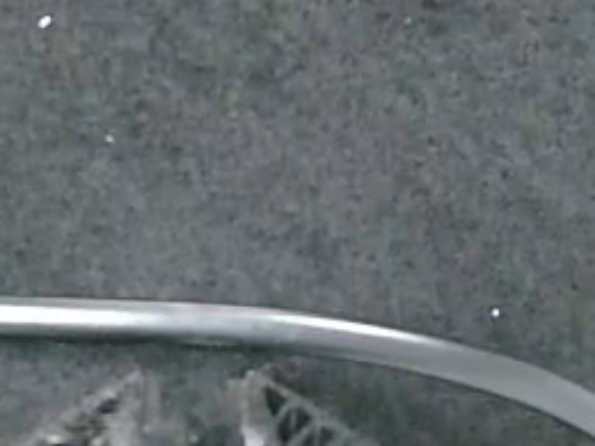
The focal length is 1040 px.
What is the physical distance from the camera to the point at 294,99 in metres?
0.144

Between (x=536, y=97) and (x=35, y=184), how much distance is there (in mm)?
74

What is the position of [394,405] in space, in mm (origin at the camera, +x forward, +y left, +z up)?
(148, -14, -26)

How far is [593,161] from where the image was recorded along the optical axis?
15.9 centimetres

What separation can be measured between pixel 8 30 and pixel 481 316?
0.077 m

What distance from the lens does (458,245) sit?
0.151 m

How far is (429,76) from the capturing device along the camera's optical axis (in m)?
0.151

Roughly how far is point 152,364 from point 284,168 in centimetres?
3.2

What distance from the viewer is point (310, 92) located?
14.5 cm

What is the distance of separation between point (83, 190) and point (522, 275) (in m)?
0.065

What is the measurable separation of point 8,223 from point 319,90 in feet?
0.151

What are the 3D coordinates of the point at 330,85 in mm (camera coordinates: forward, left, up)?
(146, -5, 19)

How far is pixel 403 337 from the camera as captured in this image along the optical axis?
14.4 cm

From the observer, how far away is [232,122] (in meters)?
0.141

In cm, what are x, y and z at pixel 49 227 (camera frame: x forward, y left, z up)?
(13.2, 3.2, -0.1)

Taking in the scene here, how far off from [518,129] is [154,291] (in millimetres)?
59

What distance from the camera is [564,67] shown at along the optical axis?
0.158 metres

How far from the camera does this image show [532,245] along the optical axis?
0.155 m
